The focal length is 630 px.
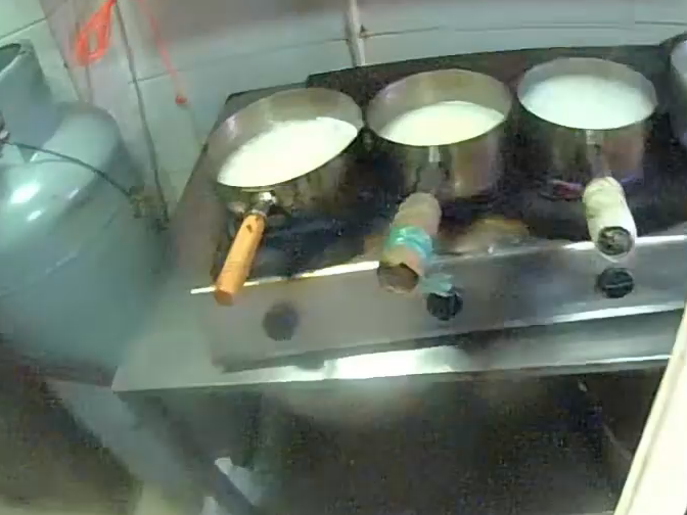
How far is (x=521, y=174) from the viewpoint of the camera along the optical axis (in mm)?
788

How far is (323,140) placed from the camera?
0.838 meters

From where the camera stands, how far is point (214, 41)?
1359 mm

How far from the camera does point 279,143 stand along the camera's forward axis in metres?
0.855

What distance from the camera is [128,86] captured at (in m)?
1.320

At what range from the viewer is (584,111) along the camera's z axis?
743 mm

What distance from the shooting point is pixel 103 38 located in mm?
1249

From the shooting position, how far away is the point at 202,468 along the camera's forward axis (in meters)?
1.240
